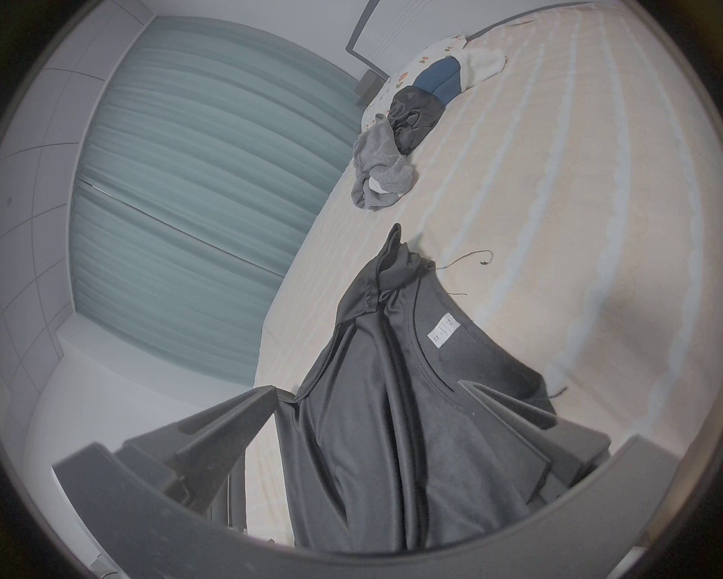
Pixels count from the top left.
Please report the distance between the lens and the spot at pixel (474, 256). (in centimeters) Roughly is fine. 18 cm
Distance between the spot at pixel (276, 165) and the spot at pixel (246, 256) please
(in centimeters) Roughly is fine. 76 cm
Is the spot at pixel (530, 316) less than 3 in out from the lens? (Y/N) N
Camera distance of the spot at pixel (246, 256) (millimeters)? 1462 mm
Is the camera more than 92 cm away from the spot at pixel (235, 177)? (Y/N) Y
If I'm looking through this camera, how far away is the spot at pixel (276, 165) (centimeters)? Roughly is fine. 122 cm
